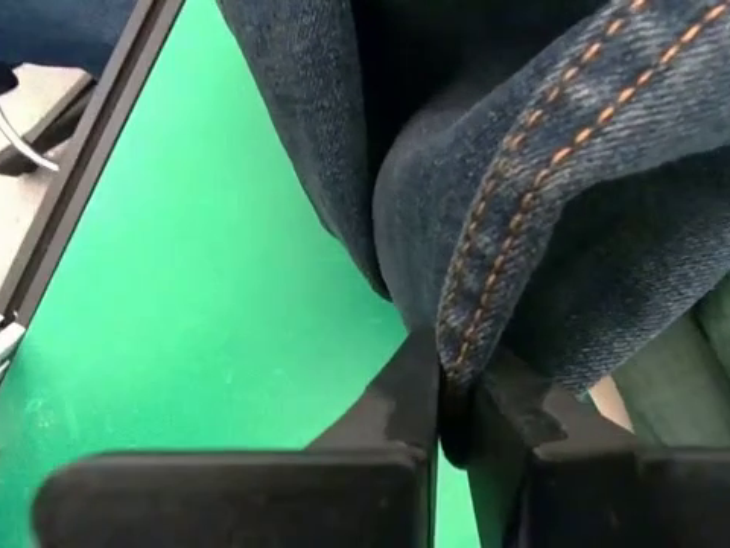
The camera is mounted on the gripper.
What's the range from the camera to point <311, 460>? 3.5 cm.
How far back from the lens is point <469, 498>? 22.5 cm.
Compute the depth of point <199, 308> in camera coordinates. 23.7 cm.
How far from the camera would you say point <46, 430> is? 24.1 cm.
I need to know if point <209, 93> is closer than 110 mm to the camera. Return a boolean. False
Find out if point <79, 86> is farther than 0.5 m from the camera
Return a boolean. True
